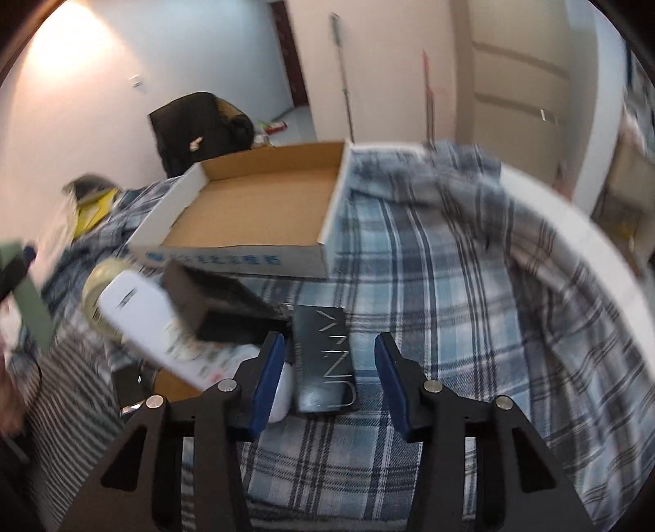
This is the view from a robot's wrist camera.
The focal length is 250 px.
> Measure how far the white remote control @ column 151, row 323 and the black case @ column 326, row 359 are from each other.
Roughly 10.8 cm
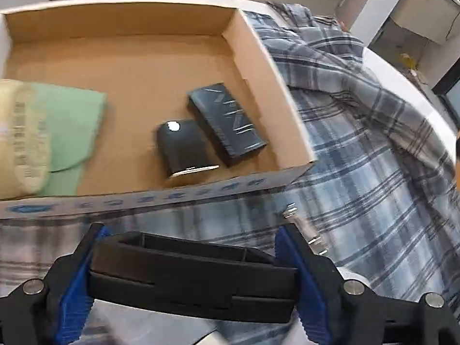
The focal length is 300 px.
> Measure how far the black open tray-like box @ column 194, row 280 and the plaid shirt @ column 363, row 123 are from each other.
Roughly 29.0 cm
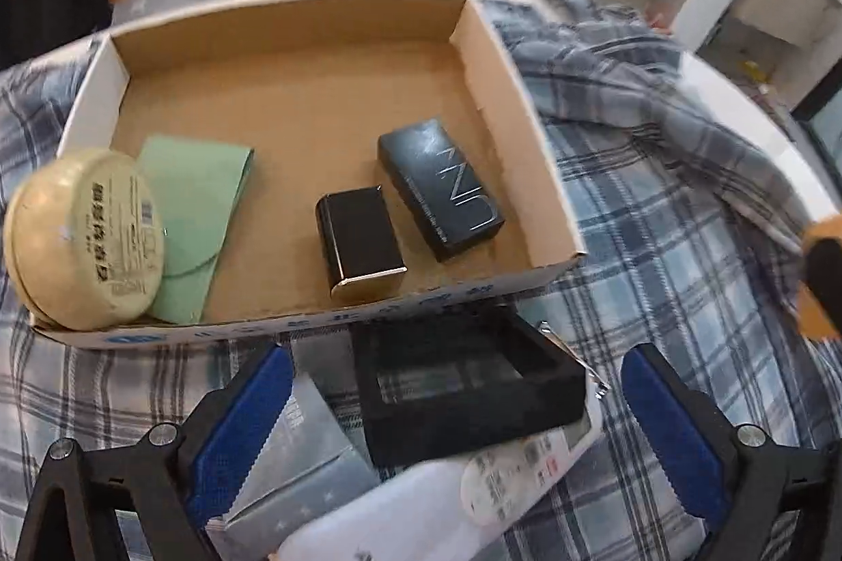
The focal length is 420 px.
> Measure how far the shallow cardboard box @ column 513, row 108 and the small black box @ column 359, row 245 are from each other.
Roughly 10.8 cm
